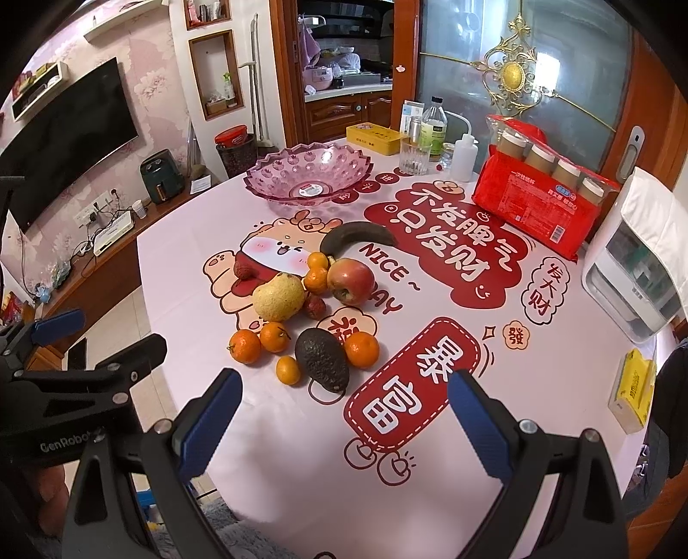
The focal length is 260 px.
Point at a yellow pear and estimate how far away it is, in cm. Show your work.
Pixel: (278, 298)
Endpoints: (257, 313), (302, 285)
Apparent size = √((302 − 257)² + (313 − 285)²) = 53 px
Physical size ≈ 7.0 cm
Distance = focal length × physical size / apparent size = 260 × 7.0 / 53 = 34.3 cm
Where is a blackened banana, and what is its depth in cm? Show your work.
Pixel: (358, 235)
Endpoints: (320, 244), (389, 230)
Apparent size = √((389 − 320)² + (244 − 230)²) = 70 px
Physical size ≈ 12.1 cm
Distance = focal length × physical size / apparent size = 260 × 12.1 / 70 = 44.9 cm
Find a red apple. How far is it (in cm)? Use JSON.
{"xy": [351, 281], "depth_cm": 34.1}
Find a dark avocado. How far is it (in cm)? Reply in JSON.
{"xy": [321, 358], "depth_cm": 28.7}
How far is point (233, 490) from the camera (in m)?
0.232
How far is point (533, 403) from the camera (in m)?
0.279
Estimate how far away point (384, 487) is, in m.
0.239
